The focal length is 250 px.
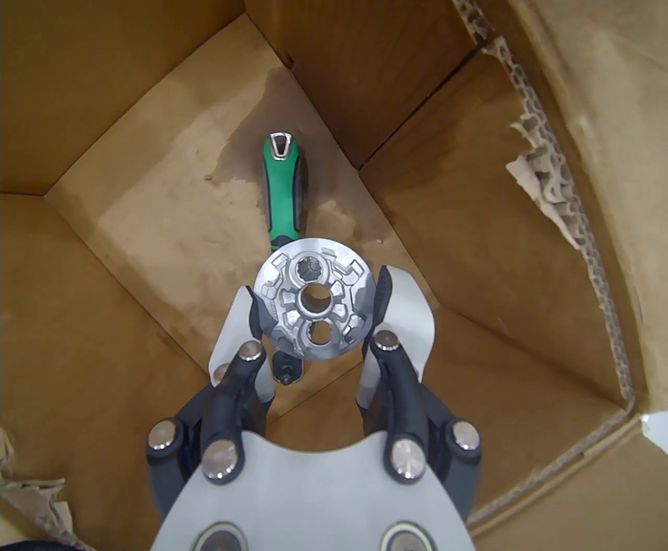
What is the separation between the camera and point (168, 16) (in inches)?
5.34

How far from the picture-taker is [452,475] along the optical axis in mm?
61

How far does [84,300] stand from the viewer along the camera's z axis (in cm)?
17.5

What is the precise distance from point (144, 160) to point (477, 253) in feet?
0.80

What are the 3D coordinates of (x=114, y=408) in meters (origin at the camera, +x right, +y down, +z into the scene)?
(-0.132, 0.082, 0.152)

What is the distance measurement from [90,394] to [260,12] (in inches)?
10.53

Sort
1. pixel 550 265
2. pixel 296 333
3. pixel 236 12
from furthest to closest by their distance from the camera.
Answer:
pixel 236 12 > pixel 296 333 > pixel 550 265

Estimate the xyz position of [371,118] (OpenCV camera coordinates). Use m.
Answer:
(0.024, -0.085, 0.129)

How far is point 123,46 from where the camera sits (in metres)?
0.13

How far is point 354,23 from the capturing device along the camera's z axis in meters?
0.09

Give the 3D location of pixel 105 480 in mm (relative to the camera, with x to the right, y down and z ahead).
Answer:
(-118, 108, 125)

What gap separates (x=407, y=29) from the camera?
0.07m

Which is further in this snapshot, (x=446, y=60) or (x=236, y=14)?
(x=236, y=14)

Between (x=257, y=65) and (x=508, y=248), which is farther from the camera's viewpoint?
(x=257, y=65)

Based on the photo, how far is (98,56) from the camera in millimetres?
129

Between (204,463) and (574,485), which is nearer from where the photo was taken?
(204,463)

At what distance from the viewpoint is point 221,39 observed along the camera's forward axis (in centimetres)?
17.7

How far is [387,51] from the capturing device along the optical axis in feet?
0.29

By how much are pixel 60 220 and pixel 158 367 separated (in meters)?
0.14

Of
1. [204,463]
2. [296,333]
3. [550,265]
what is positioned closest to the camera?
[204,463]

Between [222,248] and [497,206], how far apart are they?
19.4cm

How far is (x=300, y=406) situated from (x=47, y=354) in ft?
0.63

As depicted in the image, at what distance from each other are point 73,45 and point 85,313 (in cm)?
16.4
